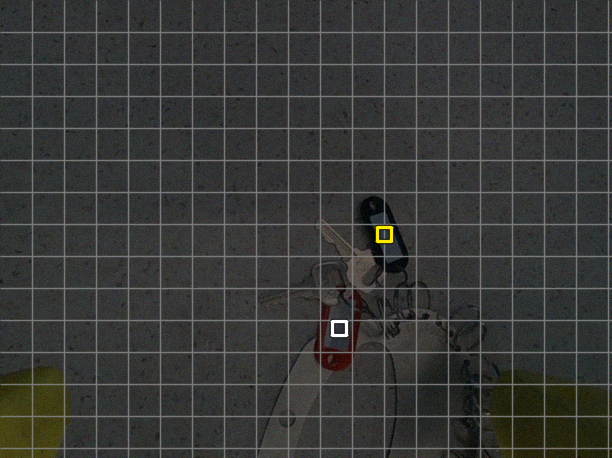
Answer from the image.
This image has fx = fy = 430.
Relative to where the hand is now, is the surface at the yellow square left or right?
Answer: right
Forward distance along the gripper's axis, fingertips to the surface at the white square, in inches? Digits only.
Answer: 5.0
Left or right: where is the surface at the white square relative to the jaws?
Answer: right
